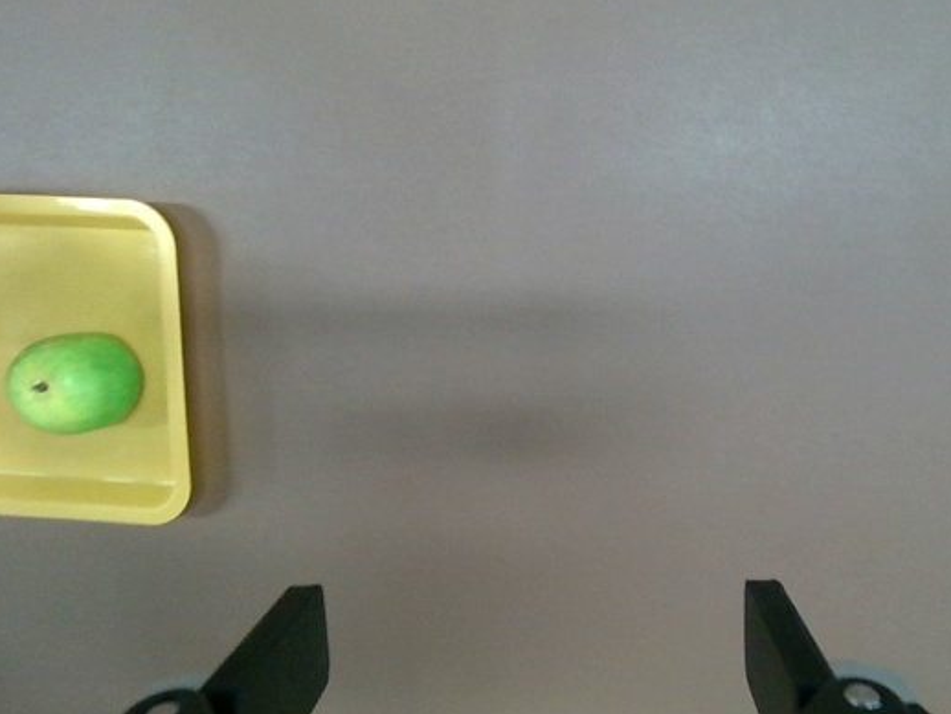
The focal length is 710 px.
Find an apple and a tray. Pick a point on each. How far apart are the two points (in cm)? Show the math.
Apple: pixel (74, 384), depth ≈ 52.2 cm
Tray: pixel (78, 265), depth ≈ 57.3 cm
Difference across the image ≈ 10.0 cm
Depth difference = 57.3 − 52.2 = 5.1 cm
Distance = √(difference across the image² + depth difference²) = √(10.0² + 5.1²) = 11.2 cm
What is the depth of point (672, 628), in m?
0.587
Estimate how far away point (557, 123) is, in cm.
52.4
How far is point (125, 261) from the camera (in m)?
0.569
